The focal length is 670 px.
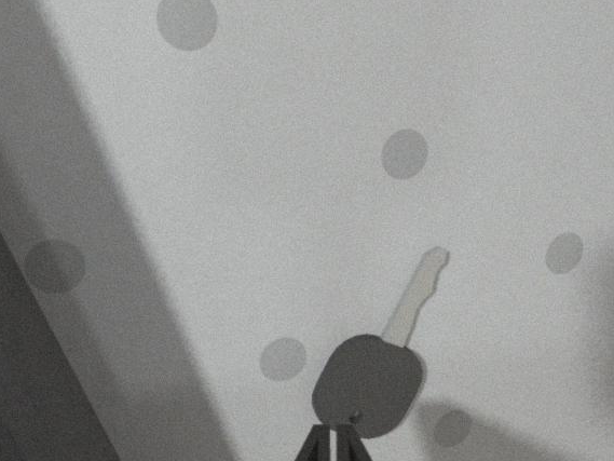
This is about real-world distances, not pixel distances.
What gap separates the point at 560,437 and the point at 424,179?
0.102 metres

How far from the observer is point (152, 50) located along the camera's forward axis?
13.9 centimetres

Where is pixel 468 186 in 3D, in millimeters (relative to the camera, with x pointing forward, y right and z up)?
(172, 41, 11)

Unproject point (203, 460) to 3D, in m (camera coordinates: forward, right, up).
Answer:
(0.172, -0.027, -0.059)

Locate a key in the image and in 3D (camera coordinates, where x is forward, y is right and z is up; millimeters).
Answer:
(377,366), at (176, 18, -36)

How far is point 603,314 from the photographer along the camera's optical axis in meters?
0.200

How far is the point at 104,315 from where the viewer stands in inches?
6.01

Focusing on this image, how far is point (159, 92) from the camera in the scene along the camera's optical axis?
14.2cm

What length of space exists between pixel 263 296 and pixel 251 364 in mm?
18

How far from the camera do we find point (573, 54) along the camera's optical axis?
169 millimetres

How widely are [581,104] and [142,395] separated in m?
0.133

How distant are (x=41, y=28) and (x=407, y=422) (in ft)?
0.446

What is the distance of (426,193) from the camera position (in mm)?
169

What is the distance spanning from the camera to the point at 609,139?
0.181 m

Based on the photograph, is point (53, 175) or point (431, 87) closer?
point (53, 175)

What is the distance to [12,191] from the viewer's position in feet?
0.455
